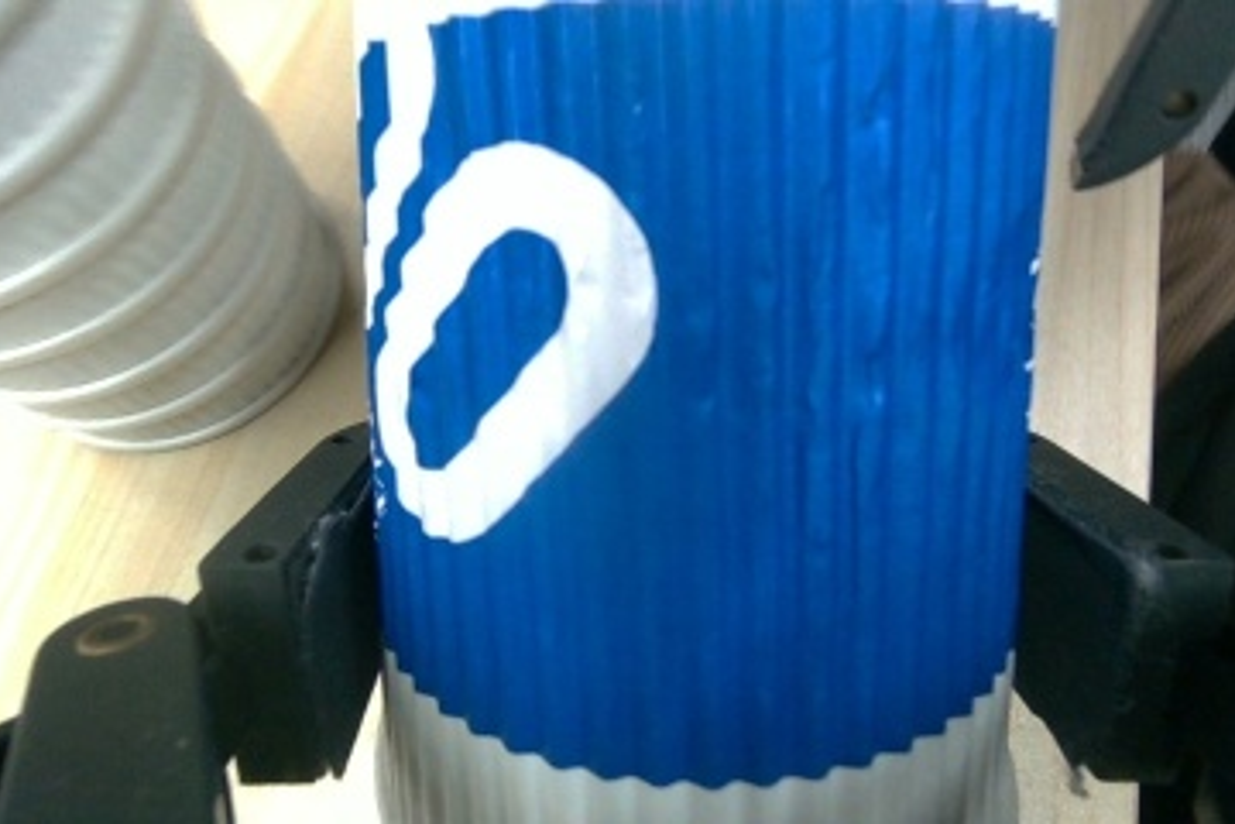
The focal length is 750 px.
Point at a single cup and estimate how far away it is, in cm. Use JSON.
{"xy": [701, 393], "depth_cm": 4.8}
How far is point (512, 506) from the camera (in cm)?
5.3
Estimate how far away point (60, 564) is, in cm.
15.6
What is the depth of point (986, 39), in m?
0.047
